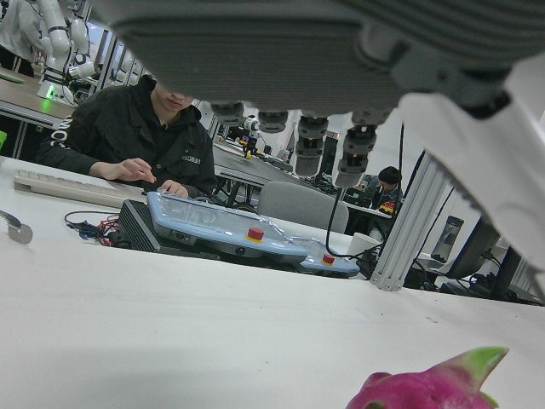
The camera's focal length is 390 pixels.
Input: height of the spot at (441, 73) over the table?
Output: 231 mm.
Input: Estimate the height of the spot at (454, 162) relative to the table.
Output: 217 mm.
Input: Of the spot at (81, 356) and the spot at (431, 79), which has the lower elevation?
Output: The spot at (81, 356).
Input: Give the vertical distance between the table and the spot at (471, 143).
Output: 221 mm.
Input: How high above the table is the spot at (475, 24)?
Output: 238 mm.
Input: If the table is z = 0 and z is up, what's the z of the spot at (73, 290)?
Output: 0 mm.
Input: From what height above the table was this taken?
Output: 208 mm.
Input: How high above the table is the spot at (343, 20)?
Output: 233 mm.
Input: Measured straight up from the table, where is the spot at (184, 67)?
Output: 216 mm.
